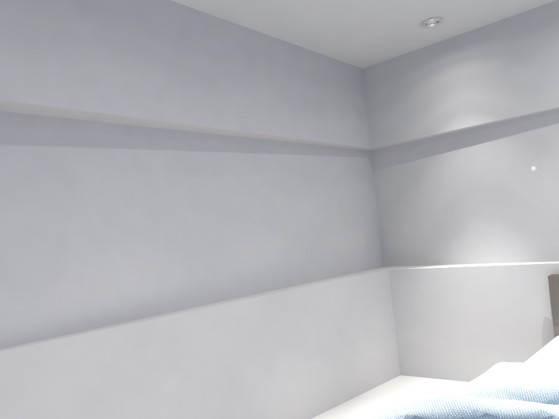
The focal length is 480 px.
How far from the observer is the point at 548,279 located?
11.1 ft

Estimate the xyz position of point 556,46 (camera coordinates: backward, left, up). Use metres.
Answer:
(-3.44, -1.97, 1.16)

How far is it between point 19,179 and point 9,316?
64 centimetres

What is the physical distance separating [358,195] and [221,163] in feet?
5.22

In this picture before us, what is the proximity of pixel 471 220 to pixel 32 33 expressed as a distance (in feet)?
10.9

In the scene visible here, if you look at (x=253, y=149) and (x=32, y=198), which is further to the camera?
(x=253, y=149)

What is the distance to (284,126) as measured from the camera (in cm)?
356

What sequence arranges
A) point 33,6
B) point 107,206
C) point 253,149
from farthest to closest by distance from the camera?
1. point 253,149
2. point 107,206
3. point 33,6

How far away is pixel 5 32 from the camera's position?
2176mm

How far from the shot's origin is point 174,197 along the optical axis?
294cm

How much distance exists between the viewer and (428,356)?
398cm

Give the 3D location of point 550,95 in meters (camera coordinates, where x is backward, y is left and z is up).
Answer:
(-3.47, -1.94, 0.82)

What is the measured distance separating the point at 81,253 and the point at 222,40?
1.64 metres

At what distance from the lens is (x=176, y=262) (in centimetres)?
290

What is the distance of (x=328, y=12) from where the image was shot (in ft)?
10.7

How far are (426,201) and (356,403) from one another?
70.3 inches

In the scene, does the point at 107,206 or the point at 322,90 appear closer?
the point at 107,206

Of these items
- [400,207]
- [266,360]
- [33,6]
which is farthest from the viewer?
[400,207]

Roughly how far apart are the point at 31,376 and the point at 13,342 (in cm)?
18

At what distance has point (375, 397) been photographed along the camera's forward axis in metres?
3.64

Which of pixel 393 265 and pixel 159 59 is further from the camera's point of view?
pixel 393 265

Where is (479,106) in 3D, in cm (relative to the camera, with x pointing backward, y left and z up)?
(-380, -157, 81)

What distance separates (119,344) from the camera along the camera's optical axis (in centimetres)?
249
